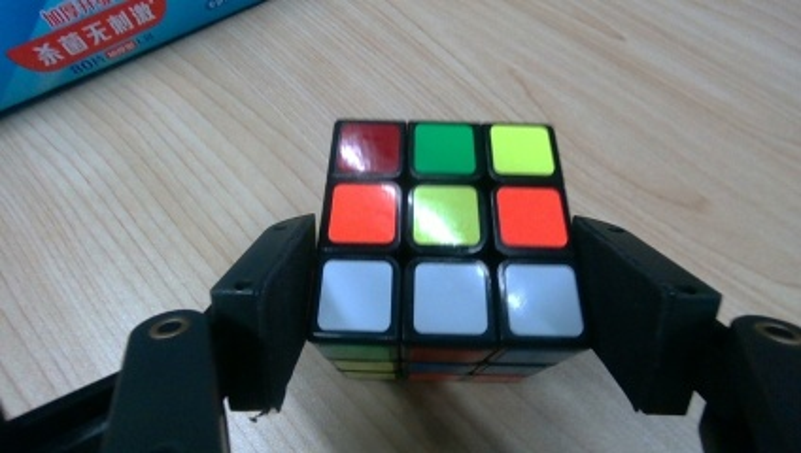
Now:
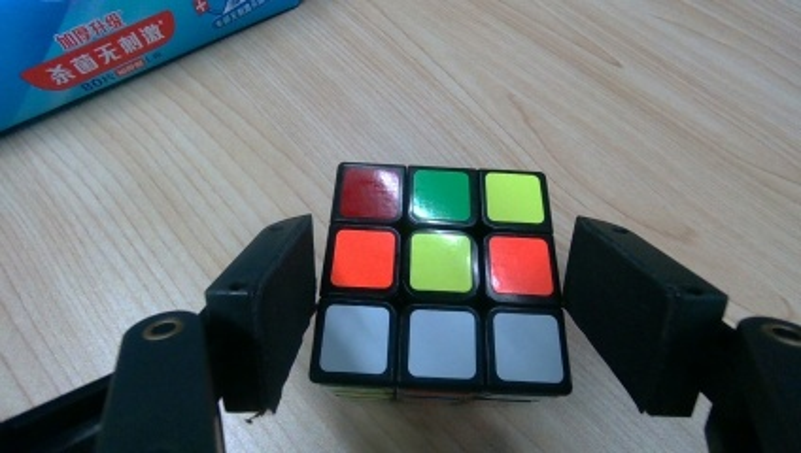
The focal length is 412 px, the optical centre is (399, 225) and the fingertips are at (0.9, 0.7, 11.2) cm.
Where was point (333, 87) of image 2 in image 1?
[329, 67]
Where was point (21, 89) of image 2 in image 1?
[8, 69]
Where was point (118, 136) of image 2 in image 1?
[108, 119]
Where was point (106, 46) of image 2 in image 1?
[95, 25]
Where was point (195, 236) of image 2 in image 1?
[189, 216]
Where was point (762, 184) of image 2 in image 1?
[776, 150]
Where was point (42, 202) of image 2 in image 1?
[30, 187]
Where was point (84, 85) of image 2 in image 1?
[73, 67]
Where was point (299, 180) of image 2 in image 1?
[296, 158]
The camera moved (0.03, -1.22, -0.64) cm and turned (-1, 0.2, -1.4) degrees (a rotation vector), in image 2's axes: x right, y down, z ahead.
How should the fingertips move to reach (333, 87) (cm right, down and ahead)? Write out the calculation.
Match in image 1: (329, 67)
Lens distortion: small
Without the rotation = (329, 67) rotated by (1, -0.2, 1.4) degrees = (331, 57)
Parallax in y = 57 - 87 = -30 px
Pixels from centre = 57 - 225 = -168 px
Depth = (focal length * move down - pixels from centre * move ahead) / parallax = (412 * (-1.22) - (-168) * (-0.64)) / (-30) = (-502.64 - 107.52) / (-30) = -610.16 / (-30) = 20.3 cm
Right of the camera = (x - centre x) * depth / focal length = (333 - 399) * 20.3 / 412 = -3.3 cm
Down from the camera = (y - centre y) * depth / focal length = (87 - 225) * 20.3 / 412 = -6.8 cm
From the fingertips = (right, down, depth) - fingertips = (-3.3, -6.8, 20.3) - (0.9, 0.7, 11.2) = (-4.2, -7.5, 9.1) cm
Between the fingers? no
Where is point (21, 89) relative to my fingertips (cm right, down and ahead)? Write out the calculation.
Match in image 1: (8, 69)
Lens distortion: small
Without the rotation = (8, 69) rotated by (1, -0.2, 1.4) degrees = (7, 51)
Parallax in y = 51 - 89 = -38 px
Pixels from centre = 51 - 225 = -174 px
Depth = (focal length * move down - pixels from centre * move ahead) / parallax = (412 * (-1.22) - (-174) * (-0.64)) / (-38) = (-502.64 - 111.36) / (-38) = -614 / (-38) = 16.2 cm
Right of the camera = (x - centre x) * depth / focal length = (21 - 399) * 16.2 / 412 = -14.9 cm
Down from the camera = (y - centre y) * depth / focal length = (89 - 225) * 16.2 / 412 = -5.3 cm
From the fingertips = (right, down, depth) - fingertips = (-14.9, -5.3, 16.2) - (0.9, 0.7, 11.2) = (-15.8, -6.0, 5.0) cm
Between the fingers? no
